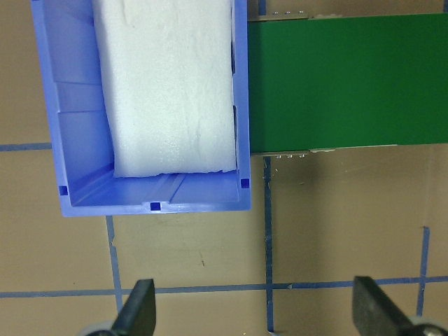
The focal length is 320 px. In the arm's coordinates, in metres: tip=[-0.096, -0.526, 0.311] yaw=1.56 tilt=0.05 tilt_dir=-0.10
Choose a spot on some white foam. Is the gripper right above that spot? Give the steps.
White foam: pixel (165, 57)
Where the gripper would land: (239, 196)
Error right in the image ~ -0.088 m
Error up in the image ~ 0.157 m
Image right, in the arm's axes = (cos(yaw), sin(yaw)) = (cos(1.56), sin(1.56)) = (0.011, 1.000)
Image up, in the arm's axes = (-sin(yaw), cos(yaw)) = (-1.000, 0.011)
Move = error right * image right + error up * image up = -0.088 * (0.011, 1.000) + 0.157 * (-1.000, 0.011) = (-0.158, -0.086) m
New position = tip + move = (-0.096, -0.526) + (-0.158, -0.086) = (-0.254, -0.612) m
Length of the move = sqrt((-0.158)**2 + (-0.086)**2) = 0.180 m
Lined up (within 0.02 m)? 0.180 >= 0.02, so no
